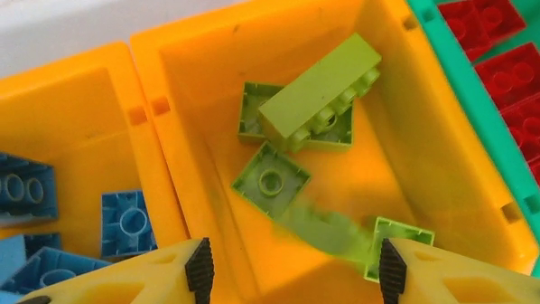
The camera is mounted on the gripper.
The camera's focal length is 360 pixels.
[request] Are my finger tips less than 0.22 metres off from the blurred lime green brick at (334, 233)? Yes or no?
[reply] yes
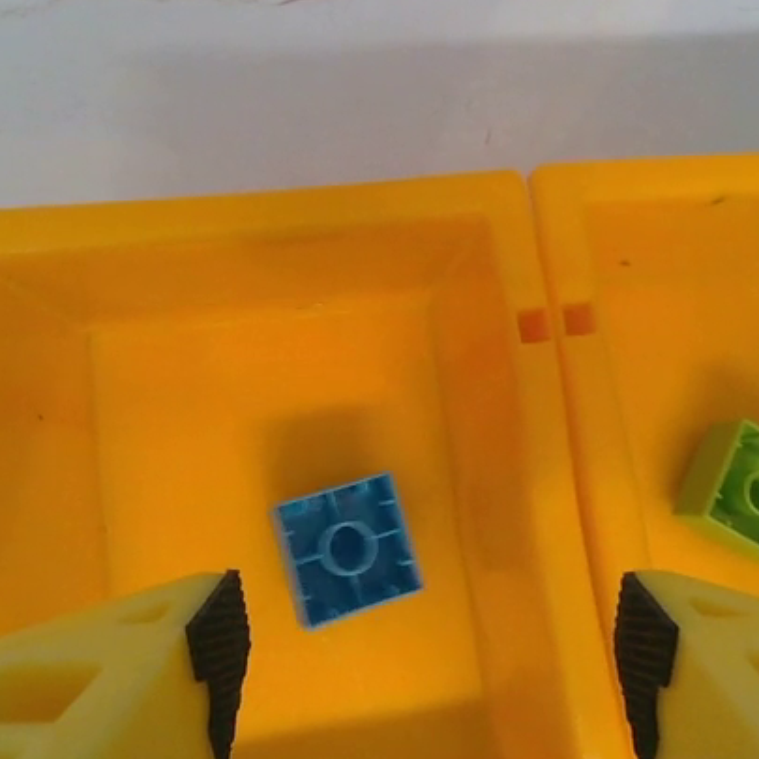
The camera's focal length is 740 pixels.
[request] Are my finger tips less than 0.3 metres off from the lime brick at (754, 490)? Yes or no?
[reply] yes
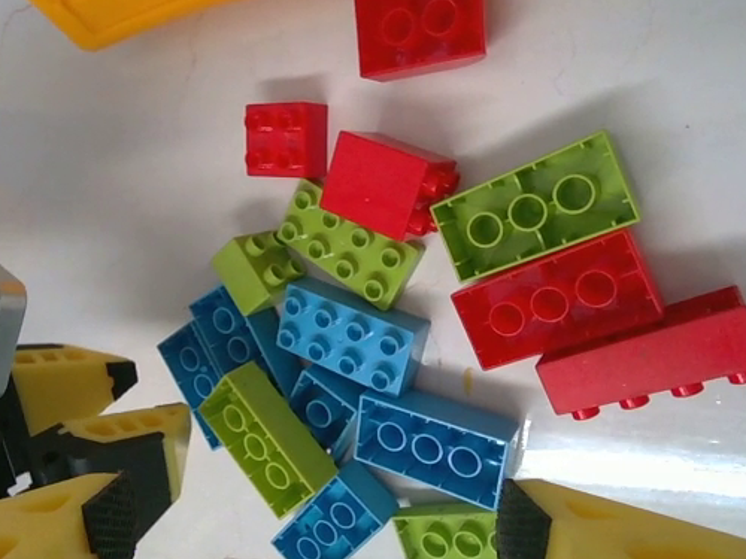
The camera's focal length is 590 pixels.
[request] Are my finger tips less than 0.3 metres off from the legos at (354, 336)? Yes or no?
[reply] yes
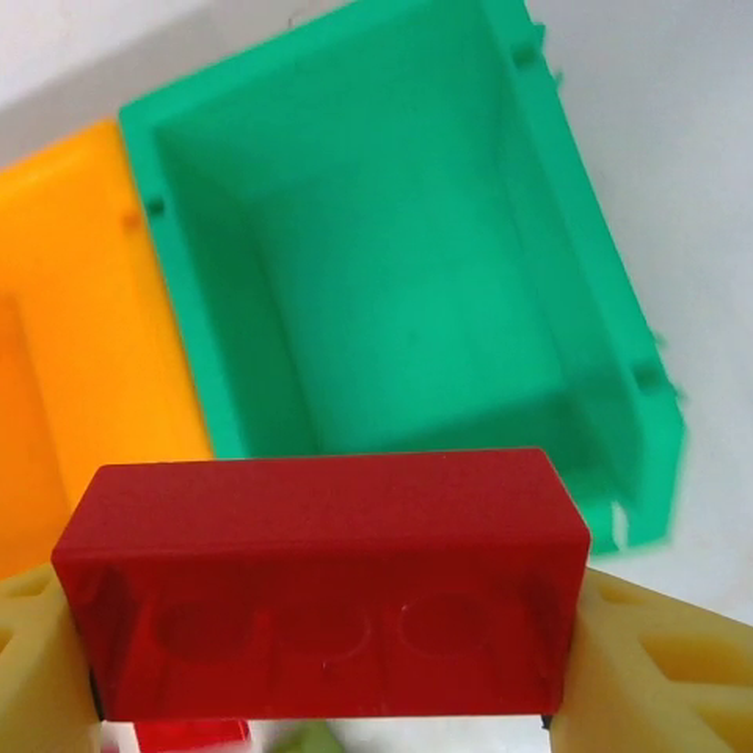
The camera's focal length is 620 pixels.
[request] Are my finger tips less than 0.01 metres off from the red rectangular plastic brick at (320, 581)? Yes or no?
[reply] no
